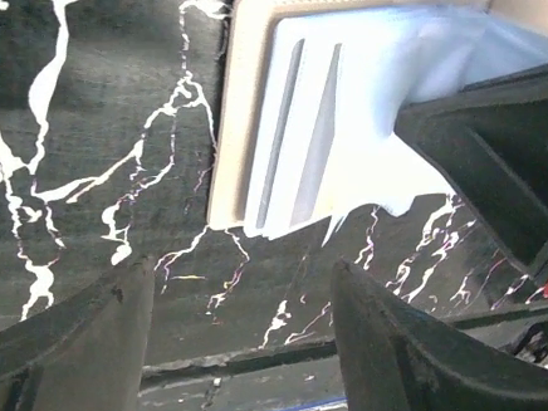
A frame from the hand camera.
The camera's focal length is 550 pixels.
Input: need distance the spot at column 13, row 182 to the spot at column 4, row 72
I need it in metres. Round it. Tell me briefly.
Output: Roughly 0.04 m in a straight line.
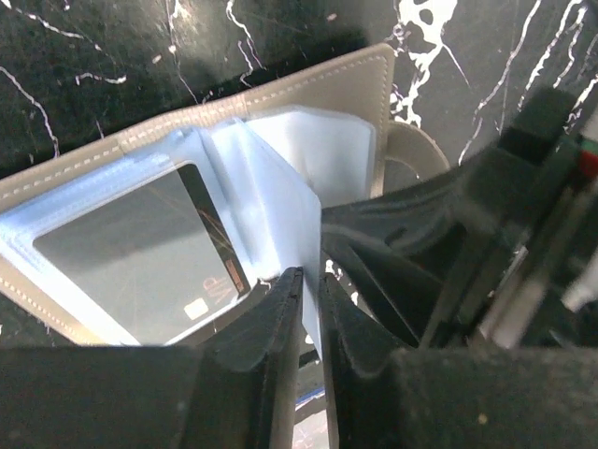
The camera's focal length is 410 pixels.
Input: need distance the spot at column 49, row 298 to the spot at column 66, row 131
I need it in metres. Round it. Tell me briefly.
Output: Roughly 0.07 m in a straight line.
